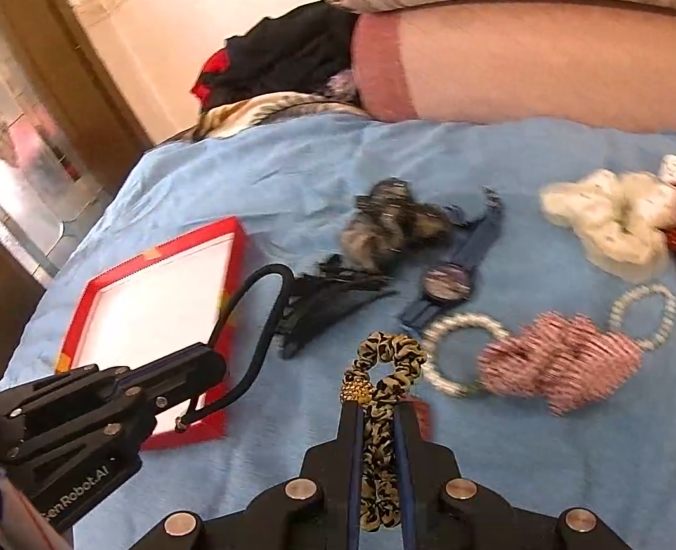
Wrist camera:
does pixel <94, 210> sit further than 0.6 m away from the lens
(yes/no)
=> Yes.
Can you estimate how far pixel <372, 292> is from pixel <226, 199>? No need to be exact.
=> 0.33 m.
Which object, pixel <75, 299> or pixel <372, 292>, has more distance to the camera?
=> Pixel <75, 299>.
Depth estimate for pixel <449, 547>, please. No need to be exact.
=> 0.06 m.
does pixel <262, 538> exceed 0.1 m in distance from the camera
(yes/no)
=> No.
